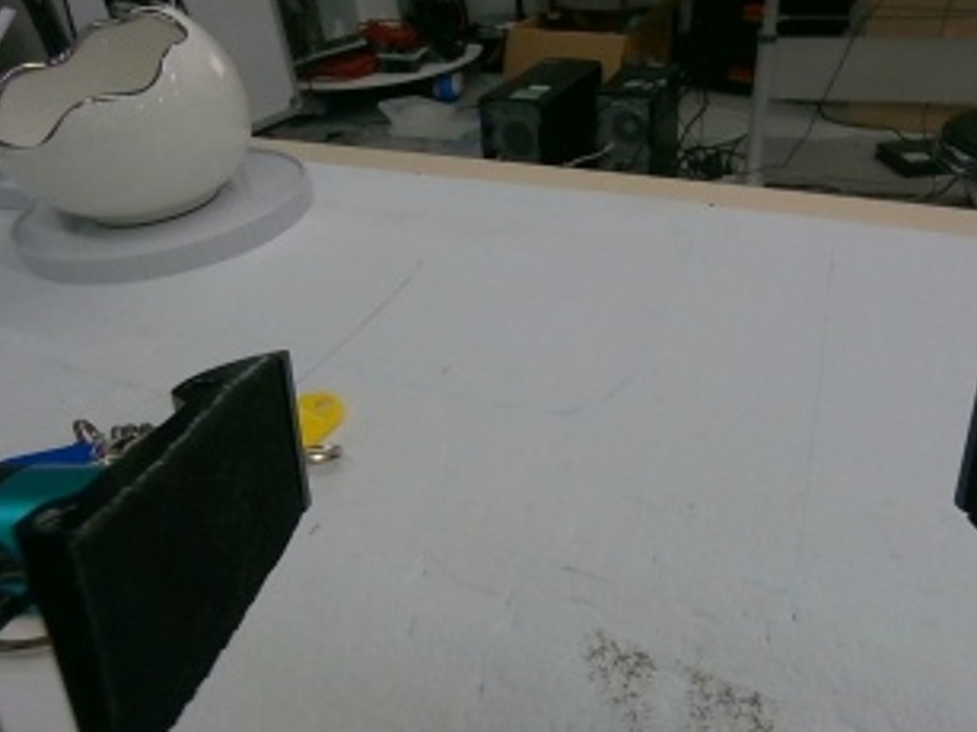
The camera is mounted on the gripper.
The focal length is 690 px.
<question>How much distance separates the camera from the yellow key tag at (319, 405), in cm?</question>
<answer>27.1 cm</answer>
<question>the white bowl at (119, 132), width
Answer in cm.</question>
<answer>12.3 cm</answer>
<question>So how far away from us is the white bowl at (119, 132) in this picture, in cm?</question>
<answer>34.2 cm</answer>
